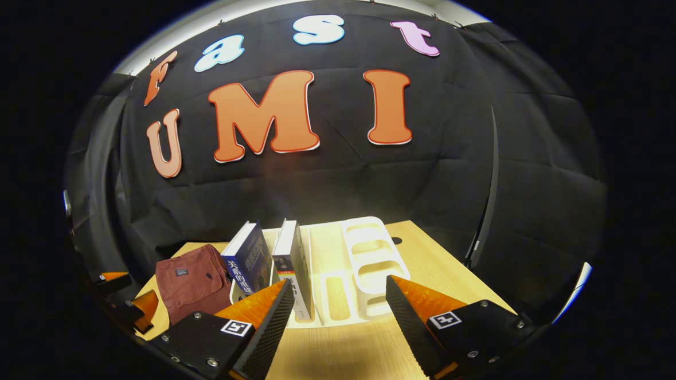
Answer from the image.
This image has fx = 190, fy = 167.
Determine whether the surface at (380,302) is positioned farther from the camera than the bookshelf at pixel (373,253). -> Nope
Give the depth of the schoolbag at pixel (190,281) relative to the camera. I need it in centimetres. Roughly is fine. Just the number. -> 33
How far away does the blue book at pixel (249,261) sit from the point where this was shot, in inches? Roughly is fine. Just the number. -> 12
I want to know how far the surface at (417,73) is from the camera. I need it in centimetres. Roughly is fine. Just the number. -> 49
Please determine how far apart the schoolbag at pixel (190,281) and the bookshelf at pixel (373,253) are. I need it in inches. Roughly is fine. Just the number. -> 20
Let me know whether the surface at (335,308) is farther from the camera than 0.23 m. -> Yep
